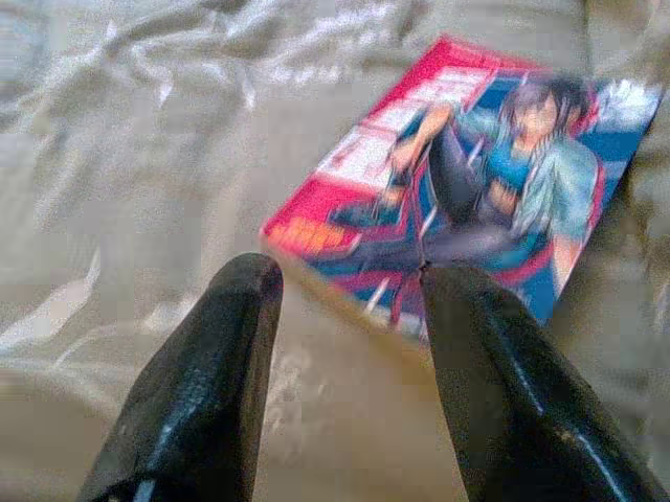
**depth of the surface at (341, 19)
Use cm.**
Approx. 25.5 cm.

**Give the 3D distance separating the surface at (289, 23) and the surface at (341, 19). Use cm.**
Approx. 3.2 cm.

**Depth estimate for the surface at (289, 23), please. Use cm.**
Approx. 25.3 cm.

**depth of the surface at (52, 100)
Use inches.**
Approx. 8.9 in.

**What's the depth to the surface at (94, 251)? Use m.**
Approx. 0.194 m.

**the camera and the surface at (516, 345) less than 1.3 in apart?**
No.

